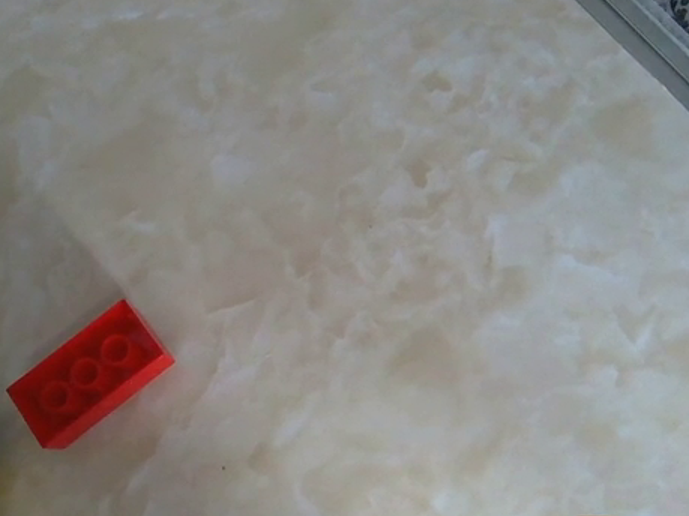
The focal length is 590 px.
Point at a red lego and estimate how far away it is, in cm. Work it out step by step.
Pixel: (114, 356)
Opposite edges: (28, 424), (149, 330)
Size in pixels = √((149 − 28)² + (424 − 330)²) = 153 px
True size ≈ 6.5 cm
Distance = focal length × true size / size in pixels = 590 × 6.5 / 153 = 25.1 cm
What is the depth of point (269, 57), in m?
0.299
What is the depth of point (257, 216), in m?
0.280
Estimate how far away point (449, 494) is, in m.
0.243
